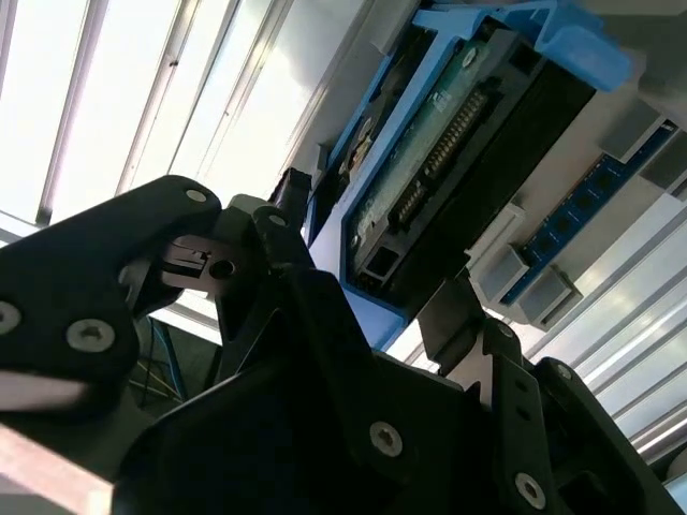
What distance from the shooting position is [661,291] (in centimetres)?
30.7

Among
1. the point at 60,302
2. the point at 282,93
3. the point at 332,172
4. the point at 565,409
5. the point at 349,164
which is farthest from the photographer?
the point at 282,93

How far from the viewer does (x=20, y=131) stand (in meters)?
0.246

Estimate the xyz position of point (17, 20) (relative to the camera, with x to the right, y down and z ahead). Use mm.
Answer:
(-167, -120, 217)

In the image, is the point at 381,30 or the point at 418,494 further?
the point at 381,30

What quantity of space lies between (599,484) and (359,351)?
6.1 centimetres

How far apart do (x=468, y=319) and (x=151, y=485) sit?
95 millimetres

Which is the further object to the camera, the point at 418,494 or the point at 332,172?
the point at 332,172

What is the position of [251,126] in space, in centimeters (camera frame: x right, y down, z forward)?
(-5.2, -7.4, 24.5)

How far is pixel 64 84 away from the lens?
0.763 ft

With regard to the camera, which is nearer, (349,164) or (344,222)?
(344,222)

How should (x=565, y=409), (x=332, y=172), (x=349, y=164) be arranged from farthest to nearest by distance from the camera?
(x=332, y=172), (x=349, y=164), (x=565, y=409)

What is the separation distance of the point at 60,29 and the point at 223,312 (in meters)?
0.209

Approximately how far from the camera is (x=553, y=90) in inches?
3.43

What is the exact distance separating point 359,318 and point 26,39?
24.0 cm

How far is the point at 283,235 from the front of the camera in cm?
11.1

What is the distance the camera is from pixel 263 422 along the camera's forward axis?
6.8 cm

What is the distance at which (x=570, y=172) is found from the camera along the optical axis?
0.252m

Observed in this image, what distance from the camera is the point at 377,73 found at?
0.708 feet

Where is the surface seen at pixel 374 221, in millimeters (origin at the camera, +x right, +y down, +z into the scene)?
(9, -9, 116)

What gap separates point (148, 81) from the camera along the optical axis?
23.2 cm

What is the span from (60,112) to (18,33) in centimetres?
4.0

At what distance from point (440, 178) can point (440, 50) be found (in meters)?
0.048
